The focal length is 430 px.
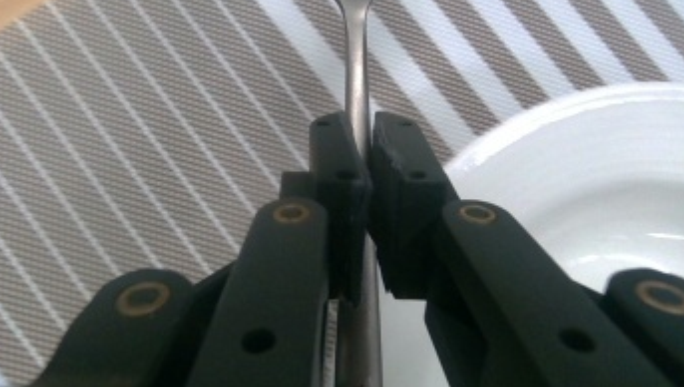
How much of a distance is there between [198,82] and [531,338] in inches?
5.65

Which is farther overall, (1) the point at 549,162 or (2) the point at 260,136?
(2) the point at 260,136

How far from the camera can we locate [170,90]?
15.8cm

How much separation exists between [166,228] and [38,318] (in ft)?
0.169

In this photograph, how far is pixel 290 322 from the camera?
0.185ft

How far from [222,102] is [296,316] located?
0.120 m

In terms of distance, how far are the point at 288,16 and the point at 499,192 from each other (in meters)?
0.102

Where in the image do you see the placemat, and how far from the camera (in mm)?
(108, 152), 153 mm

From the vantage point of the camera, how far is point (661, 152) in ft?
0.463

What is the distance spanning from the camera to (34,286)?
0.145 meters

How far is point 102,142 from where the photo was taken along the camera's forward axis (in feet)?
0.504

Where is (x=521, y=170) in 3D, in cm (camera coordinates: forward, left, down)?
(13.3, -5.4, -0.7)

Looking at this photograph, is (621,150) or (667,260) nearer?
(621,150)

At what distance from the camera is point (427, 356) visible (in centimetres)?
13.4

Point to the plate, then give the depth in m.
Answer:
(627, 182), 0.144 m

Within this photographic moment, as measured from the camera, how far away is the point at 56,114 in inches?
6.03

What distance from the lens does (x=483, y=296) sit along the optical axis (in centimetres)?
6.3

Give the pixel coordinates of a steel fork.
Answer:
[353,42]

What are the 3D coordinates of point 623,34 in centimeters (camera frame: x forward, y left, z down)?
(17.7, -11.4, -6.5)
